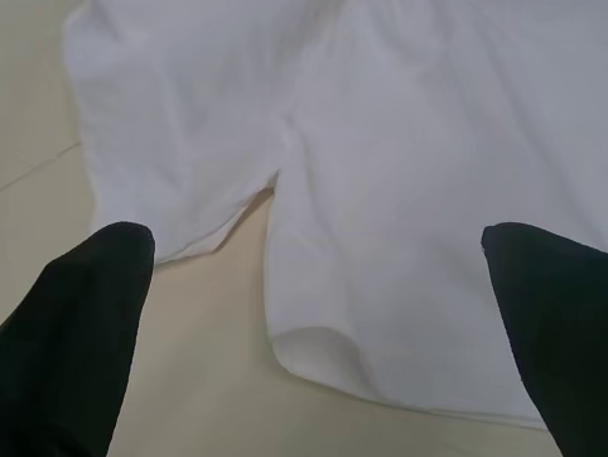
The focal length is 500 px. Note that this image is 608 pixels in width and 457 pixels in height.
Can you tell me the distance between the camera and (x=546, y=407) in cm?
8.3

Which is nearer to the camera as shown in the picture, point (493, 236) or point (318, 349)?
point (493, 236)

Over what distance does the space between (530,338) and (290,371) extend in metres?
0.126

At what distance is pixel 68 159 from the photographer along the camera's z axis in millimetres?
276

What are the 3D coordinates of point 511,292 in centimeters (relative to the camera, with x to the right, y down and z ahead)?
(3.7, 1.1, 9.2)

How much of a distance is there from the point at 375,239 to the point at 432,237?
0.084 feet

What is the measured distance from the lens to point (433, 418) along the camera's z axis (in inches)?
7.36

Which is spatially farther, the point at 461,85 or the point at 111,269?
the point at 461,85

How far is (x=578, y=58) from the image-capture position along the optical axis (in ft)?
0.983

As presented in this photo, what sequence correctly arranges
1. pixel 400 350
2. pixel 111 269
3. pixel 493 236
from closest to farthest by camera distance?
1. pixel 111 269
2. pixel 493 236
3. pixel 400 350

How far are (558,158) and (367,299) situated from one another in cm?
12.8

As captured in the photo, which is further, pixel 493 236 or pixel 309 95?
pixel 309 95

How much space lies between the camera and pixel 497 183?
9.77 inches

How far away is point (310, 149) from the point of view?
268 millimetres

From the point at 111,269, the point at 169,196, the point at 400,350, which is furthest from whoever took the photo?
the point at 169,196

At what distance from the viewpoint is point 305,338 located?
0.677 feet

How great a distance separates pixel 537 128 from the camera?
26.9cm

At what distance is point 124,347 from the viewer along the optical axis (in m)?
0.082

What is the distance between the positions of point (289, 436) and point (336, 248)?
0.083 metres

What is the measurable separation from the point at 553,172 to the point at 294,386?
0.540 feet

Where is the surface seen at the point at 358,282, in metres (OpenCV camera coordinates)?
(0.024, 0.023, 0.221)

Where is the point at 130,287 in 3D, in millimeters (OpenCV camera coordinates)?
(-30, 10, 87)

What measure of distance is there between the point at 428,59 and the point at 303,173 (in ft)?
0.384
